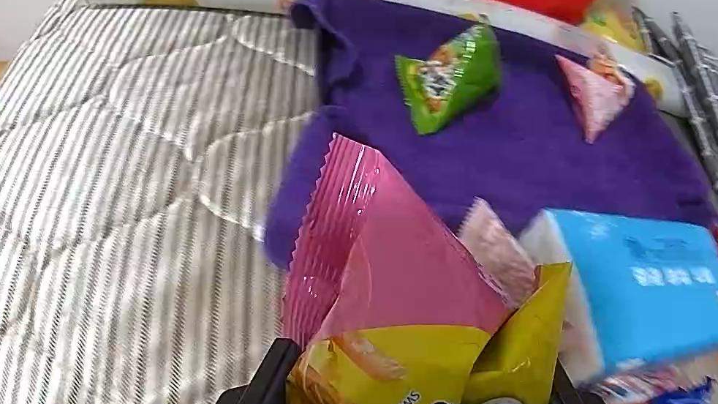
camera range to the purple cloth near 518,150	32.1 cm
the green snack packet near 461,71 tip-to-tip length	7.2 cm
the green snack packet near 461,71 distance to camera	28.1 cm
